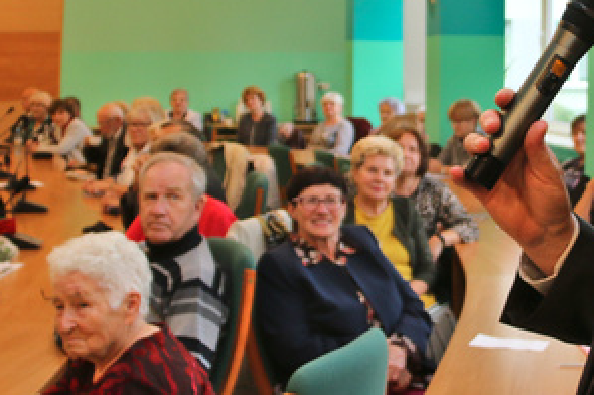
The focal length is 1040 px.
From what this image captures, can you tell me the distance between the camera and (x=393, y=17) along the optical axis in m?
11.6

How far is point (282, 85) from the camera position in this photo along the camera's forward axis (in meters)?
14.0

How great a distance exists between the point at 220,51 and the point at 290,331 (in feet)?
35.0

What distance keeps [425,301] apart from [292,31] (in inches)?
388

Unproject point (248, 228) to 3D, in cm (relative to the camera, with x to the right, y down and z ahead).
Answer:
(-19, 12, 433)

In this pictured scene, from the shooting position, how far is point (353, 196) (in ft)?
15.5

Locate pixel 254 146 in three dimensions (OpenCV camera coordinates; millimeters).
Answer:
(-428, -537, 10846)

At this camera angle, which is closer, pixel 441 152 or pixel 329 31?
pixel 441 152

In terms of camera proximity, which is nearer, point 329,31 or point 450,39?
point 450,39

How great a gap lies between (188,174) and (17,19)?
34.9ft

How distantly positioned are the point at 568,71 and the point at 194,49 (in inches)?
506

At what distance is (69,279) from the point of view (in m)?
2.52

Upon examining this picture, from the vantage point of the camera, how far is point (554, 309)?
4.16ft

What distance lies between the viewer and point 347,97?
1277cm

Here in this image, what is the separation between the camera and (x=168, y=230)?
140 inches

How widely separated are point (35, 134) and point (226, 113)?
13.5 ft

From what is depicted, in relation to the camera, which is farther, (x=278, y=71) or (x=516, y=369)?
(x=278, y=71)

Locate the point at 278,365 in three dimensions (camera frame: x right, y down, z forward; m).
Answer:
(-0.05, 0.55, 3.55)

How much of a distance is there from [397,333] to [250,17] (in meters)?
10.6

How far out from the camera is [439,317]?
164 inches

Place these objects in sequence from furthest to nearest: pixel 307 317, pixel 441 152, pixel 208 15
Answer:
1. pixel 208 15
2. pixel 441 152
3. pixel 307 317

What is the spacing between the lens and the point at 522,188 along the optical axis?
124cm

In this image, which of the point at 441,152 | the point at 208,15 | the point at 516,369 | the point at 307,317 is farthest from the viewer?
the point at 208,15
